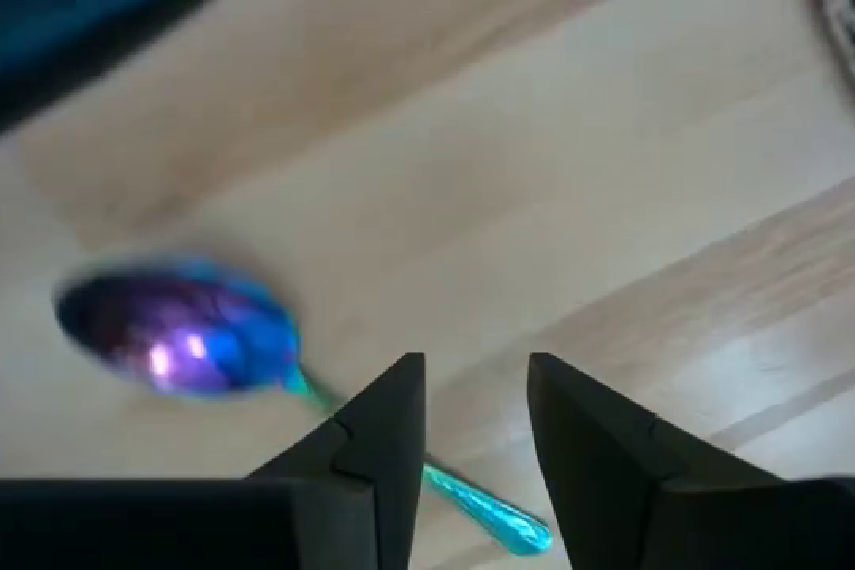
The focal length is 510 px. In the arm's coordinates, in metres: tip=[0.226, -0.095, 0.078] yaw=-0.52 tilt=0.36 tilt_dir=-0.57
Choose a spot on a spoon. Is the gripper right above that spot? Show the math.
Spoon: pixel (227, 357)
Spot straight below the gripper: (399, 287)
Error right in the picture ≈ -0.053 m
Error up in the picture ≈ -0.012 m
Picture right, in the arm's axes = (cos(yaw), sin(yaw)) = (cos(-0.52), sin(-0.52)) = (0.868, -0.497)
Picture up, in the arm's axes = (-sin(yaw), cos(yaw)) = (0.497, 0.868)
Move = error right · picture right + error up · picture up = -0.053 · (0.868, -0.497) + (-0.012) · (0.497, 0.868) = (-0.052, 0.016) m
New position = tip + move = (0.226, -0.095) + (-0.052, 0.016) = (0.174, -0.079) m
Distance to move = √((-0.052)² + 0.016²) = 0.054 m
Lined up (within 0.02 m)? 0.054 ≥ 0.02, so no
